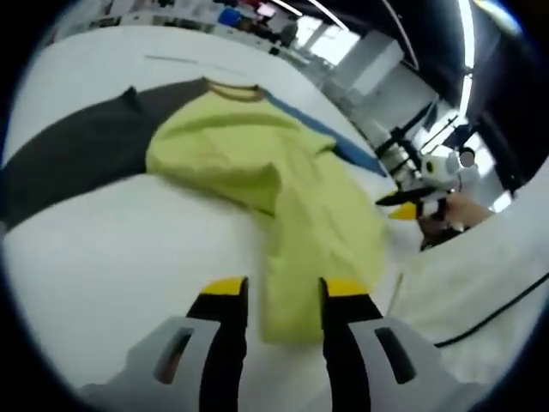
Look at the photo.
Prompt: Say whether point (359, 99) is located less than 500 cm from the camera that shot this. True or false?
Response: true

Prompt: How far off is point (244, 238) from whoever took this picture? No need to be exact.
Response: Somewhere near 0.14 m.

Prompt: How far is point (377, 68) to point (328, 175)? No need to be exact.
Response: Around 4.36 m, point to point.

